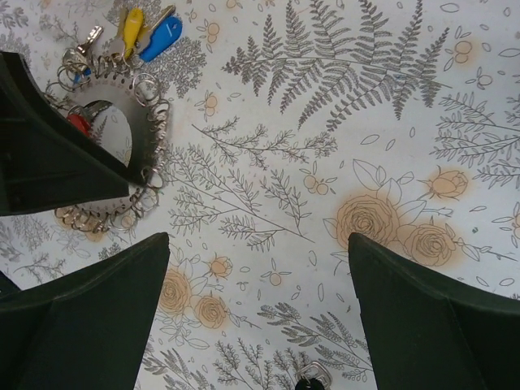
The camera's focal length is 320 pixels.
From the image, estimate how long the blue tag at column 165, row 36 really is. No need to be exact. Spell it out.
five centimetres
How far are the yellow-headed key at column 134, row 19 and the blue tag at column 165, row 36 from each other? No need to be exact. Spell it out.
three centimetres
